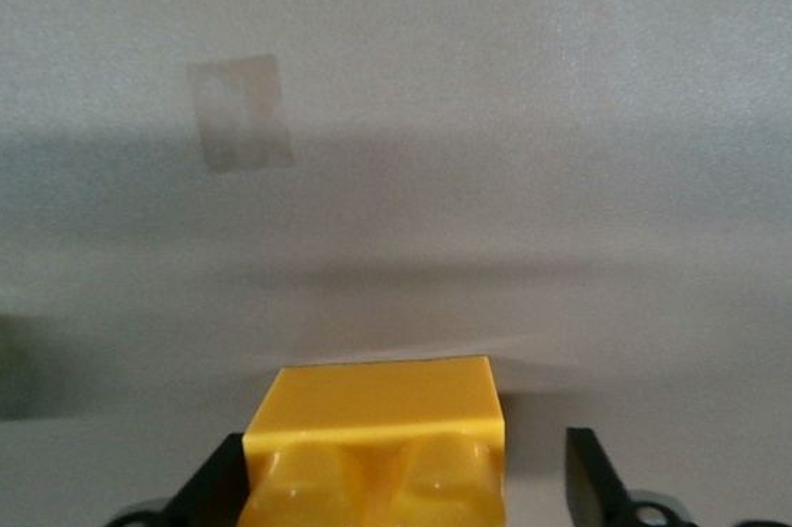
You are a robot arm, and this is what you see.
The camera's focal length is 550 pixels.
How far are the pincers' tips from the yellow block at pixel (379,448)?
(A) 1.4in
(B) 2.6in
(C) 0.8in
(D) 4.8in
Answer: (A)
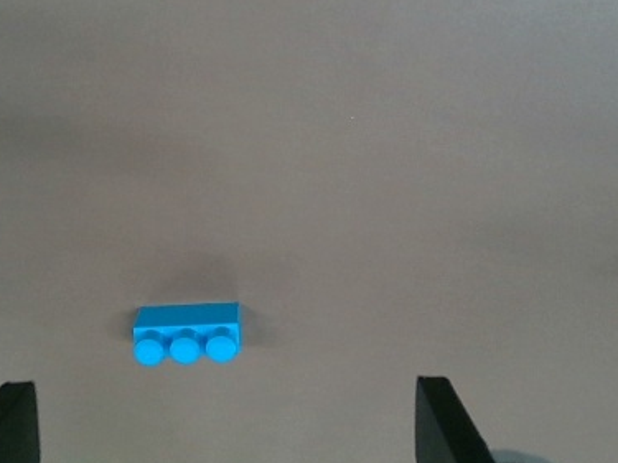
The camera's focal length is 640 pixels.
How far are the pincers' tips from the block at pixel (183,332)?
(A) 64.5in
(B) 16.8in
(C) 8.6in
(D) 33.0in
Answer: (B)
